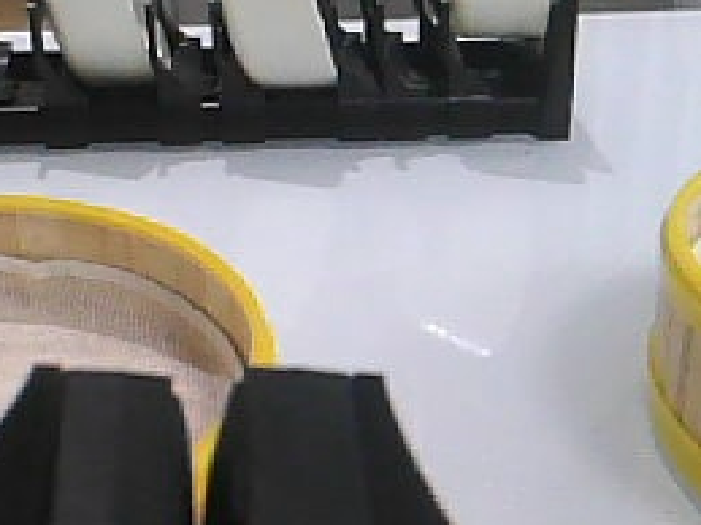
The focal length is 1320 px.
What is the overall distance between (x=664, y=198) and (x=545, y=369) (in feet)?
0.570

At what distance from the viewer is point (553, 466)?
1.474ft

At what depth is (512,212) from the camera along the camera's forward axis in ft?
2.069

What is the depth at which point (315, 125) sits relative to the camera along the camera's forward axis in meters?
0.697

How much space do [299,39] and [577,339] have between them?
23.9 cm

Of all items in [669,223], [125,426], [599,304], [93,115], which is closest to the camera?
[125,426]

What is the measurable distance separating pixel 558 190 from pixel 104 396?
56.1cm

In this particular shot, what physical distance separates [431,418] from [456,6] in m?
0.296

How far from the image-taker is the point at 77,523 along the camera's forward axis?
9.1cm

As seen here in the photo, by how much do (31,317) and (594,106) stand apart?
1.297ft

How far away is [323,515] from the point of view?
94 millimetres

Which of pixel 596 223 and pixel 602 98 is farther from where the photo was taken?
pixel 602 98

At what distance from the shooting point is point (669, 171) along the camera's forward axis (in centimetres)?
67.6

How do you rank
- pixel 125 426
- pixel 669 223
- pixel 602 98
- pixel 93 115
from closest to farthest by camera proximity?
pixel 125 426 → pixel 669 223 → pixel 93 115 → pixel 602 98

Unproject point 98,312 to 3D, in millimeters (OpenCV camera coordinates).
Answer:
(-90, 18, 469)

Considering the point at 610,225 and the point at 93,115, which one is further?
the point at 93,115

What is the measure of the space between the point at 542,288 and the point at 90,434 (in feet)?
1.547

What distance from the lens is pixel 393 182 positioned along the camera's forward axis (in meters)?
0.657

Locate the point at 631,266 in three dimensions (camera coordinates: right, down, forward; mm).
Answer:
(118, 1, 582)

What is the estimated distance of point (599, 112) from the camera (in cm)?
75.1

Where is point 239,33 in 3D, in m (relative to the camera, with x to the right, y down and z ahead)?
(-0.057, -0.118, 0.676)

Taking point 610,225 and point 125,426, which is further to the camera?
point 610,225

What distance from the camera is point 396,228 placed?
610 millimetres
